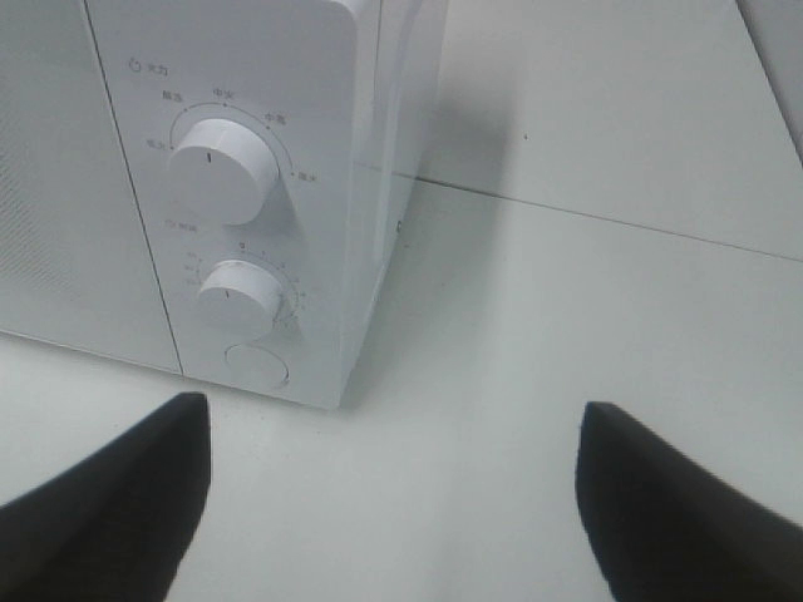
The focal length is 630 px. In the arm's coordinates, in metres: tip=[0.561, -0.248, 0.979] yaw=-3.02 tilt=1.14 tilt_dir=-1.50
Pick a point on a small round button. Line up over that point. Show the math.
Small round button: pixel (257, 369)
Going straight down, the gripper lands: below the image
Offset right in the image ≈ -0.052 m
Offset up in the image ≈ 0.137 m
Image right, in the arm's axes = (cos(yaw), sin(yaw)) = (cos(-3.02), sin(-3.02)) = (-0.993, -0.121)
Image up, in the arm's axes = (-sin(yaw), cos(yaw)) = (0.121, -0.993)
Move = offset right · image right + offset up · image up = -0.052 · (-0.993, -0.121) + 0.137 · (0.121, -0.993) = (0.068, -0.130) m
Target = tip + move = (0.561, -0.248) + (0.068, -0.130) = (0.629, -0.378) m
Length of the move = √(0.068² + (-0.130)²) = 0.147 m
Already lined up (within 0.02 m)? 0.147 ≥ 0.02, so no
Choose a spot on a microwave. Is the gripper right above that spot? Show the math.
Microwave: pixel (210, 157)
Going straight down, the gripper lands: below the image
Offset right in the image ≈ -0.063 m
Offset up in the image ≈ 0.122 m
Image right, in the arm's axes = (cos(yaw), sin(yaw)) = (cos(-3.02), sin(-3.02)) = (-0.993, -0.121)
Image up, in the arm's axes = (-sin(yaw), cos(yaw)) = (0.121, -0.993)
Move = offset right · image right + offset up · image up = -0.063 · (-0.993, -0.121) + 0.122 · (0.121, -0.993) = (0.077, -0.114) m
Target = tip + move = (0.561, -0.248) + (0.077, -0.114) = (0.638, -0.362) m
Length of the move = √(0.077² + (-0.114)²) = 0.138 m
Lined up (within 0.02 m)? 0.138 ≥ 0.02, so no
